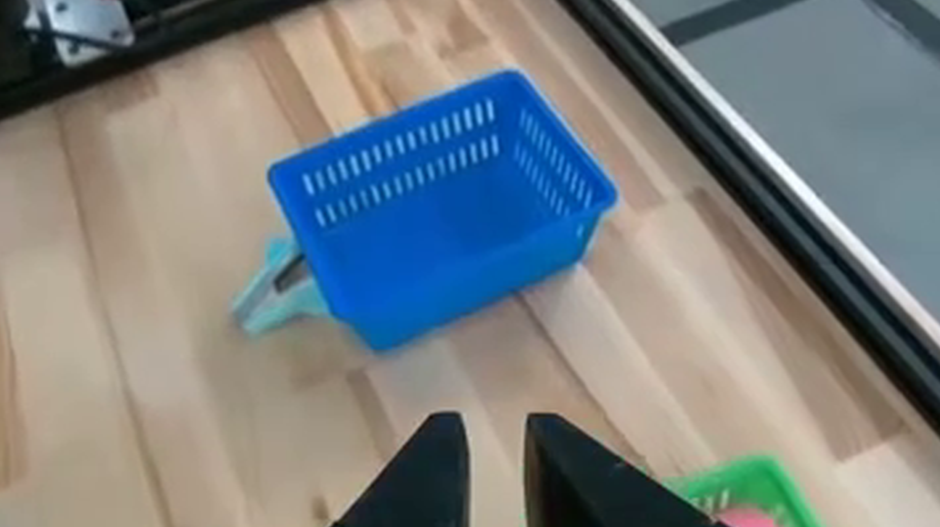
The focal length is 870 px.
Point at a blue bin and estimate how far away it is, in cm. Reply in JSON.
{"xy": [443, 207], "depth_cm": 51.0}
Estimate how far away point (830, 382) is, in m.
0.426
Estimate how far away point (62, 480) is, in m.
0.438
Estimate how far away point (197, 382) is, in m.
0.462
